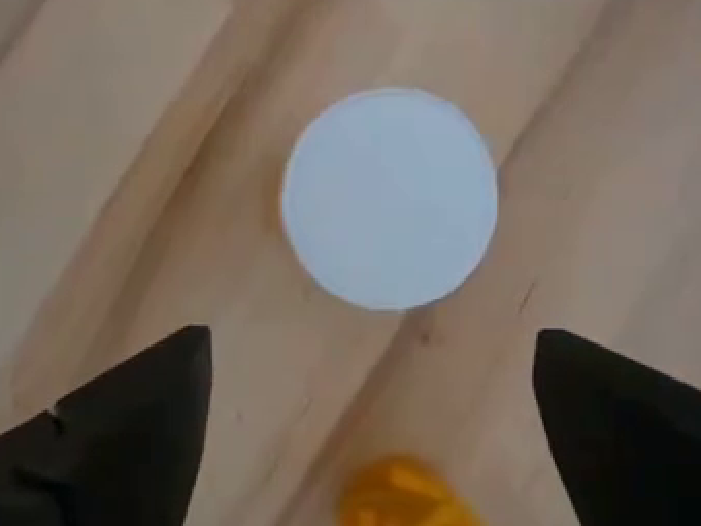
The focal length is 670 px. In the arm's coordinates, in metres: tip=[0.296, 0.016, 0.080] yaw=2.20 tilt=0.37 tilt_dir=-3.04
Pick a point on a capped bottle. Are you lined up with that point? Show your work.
Capped bottle: pixel (390, 199)
Where the gripper would land: (303, 306)
Error right in the picture ≈ 0.008 m
Error up in the picture ≈ 0.029 m
Picture right, in the arm's axes = (cos(yaw), sin(yaw)) = (cos(2.20), sin(2.20)) = (-0.589, 0.808)
Picture up, in the arm's axes = (-sin(yaw), cos(yaw)) = (-0.808, -0.589)
Move = error right · picture right + error up · picture up = 0.008 · (-0.589, 0.808) + 0.029 · (-0.808, -0.589) = (-0.028, -0.011) m
Target = tip + move = (0.296, 0.016) + (-0.028, -0.011) = (0.268, 0.005) m
Distance to move = √((-0.028)² + (-0.011)²) = 0.030 m
Lined up (within 0.02 m)? 0.030 ≥ 0.02, so no
